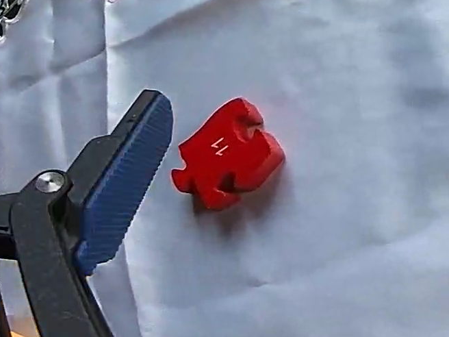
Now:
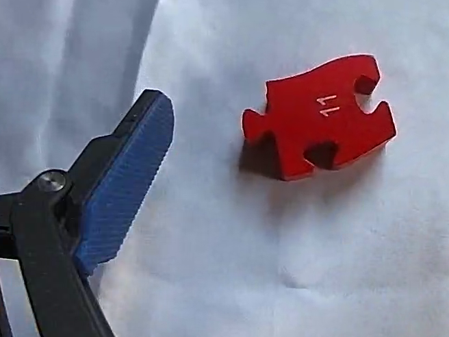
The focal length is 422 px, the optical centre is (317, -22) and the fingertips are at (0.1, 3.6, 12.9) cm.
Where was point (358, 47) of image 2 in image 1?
[235, 94]
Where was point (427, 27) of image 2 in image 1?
[292, 51]
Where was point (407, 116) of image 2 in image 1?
[297, 133]
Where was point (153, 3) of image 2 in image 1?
[106, 122]
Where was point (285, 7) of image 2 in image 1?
[186, 86]
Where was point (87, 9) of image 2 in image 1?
[72, 142]
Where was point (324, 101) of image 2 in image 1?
[216, 144]
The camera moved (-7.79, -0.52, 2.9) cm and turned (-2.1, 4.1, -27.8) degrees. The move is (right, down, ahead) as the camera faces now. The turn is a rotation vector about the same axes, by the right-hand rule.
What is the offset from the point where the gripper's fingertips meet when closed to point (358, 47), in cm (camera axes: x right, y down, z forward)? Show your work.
Same point in image 1: (235, 94)
Lens distortion: small
Corrected for the turn = (235, 94) rotated by (2.1, -4.1, 27.8) degrees = (163, 21)
Disparity in x = 163 - 358 = -195 px
Pixels from centre = 163 - 317 = -154 px
Depth = (focal length × move right - pixels from centre × move ahead) / disparity = (422 × (-7.79) - (-154) × 2.9) / (-195) = (-3287.38 - (-446.6)) / (-195) = -2840.78 / (-195) = 14.6 cm
Right of the camera = (x - centre x) × depth / focal length = (358 - 317) × 14.6 / 422 = 1.4 cm
Down from the camera = (y - centre y) × depth / focal length = (47 - (-22)) × 14.6 / 422 = 2.4 cm
Offset = (right, down, depth) - fingertips = (1.4, 2.4, 14.6) - (0.1, 3.6, 12.9) = (1.3, -1.2, 1.7) cm
If I closed now, would that point be between the fingertips? no
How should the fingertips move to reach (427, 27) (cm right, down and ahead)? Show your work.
Same point in image 1: (292, 51)
Lens distortion: small
Corrected for the turn = (292, 51) rotated by (2.1, -4.1, 27.8) degrees = (235, 9)
Disparity in x = 235 - 427 = -192 px
Pixels from centre = 235 - 317 = -82 px
Depth = (focal length × move right - pixels from centre × move ahead) / disparity = (422 × (-7.79) - (-82) × 2.9) / (-192) = (-3287.38 - (-237.8)) / (-192) = -3049.58 / (-192) = 15.9 cm
Right of the camera = (x - centre x) × depth / focal length = (427 - 317) × 15.9 / 422 = 4.1 cm
Down from the camera = (y - centre y) × depth / focal length = (27 - (-22)) × 15.9 / 422 = 1.8 cm
Offset = (right, down, depth) - fingertips = (4.1, 1.8, 15.9) - (0.1, 3.6, 12.9) = (4.0, -1.8, 3.0) cm
If I closed now, would that point be between the fingertips? no
